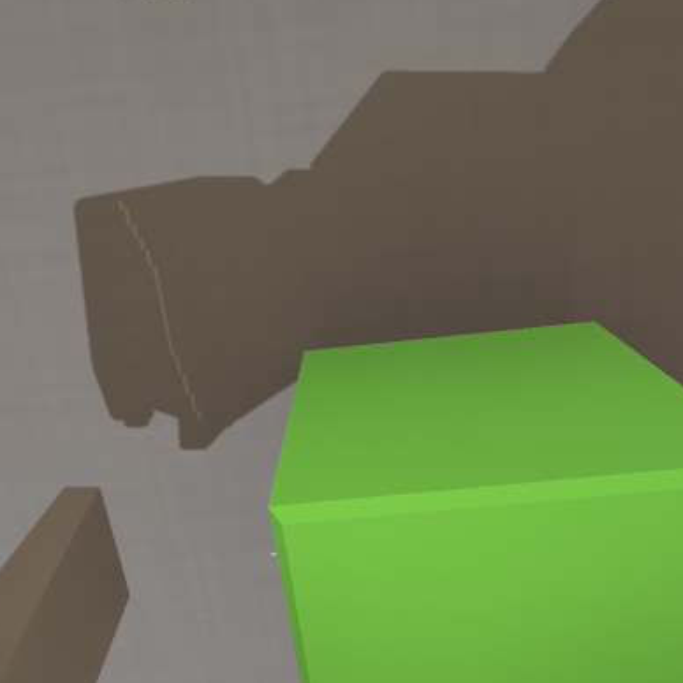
Please tell me whether the surface at column 465, row 203 or the cube at column 516, row 580 is farther from the camera. Answer in JSON.
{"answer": "surface at column 465, row 203"}
Give me the range from the camera to the surface at column 627, row 168. Use centimetres. Answer in JSON.
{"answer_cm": 9.6}
What's the distance between the cube at column 516, row 580 and the surface at column 263, row 359, in centimetres? Answer in JSON.
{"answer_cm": 6.1}
Given the surface at column 263, row 359 and the surface at column 407, row 416, return the one farther from the camera. Answer in JSON.
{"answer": "surface at column 263, row 359"}
What's the depth of the surface at column 108, row 345 in this frame, in centimetres? Answer in JSON.
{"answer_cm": 10.7}
What's the distance from my viewpoint to the surface at column 528, row 268, in centimetres? Answer in JSON.
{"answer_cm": 10.1}
